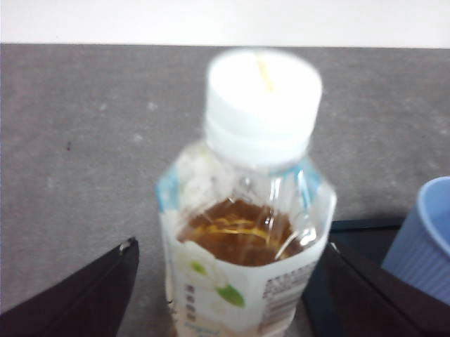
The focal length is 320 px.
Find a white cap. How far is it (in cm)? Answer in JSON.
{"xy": [263, 93], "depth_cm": 12.4}
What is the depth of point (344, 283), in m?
0.099
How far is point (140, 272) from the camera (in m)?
0.273
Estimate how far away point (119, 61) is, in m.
0.552
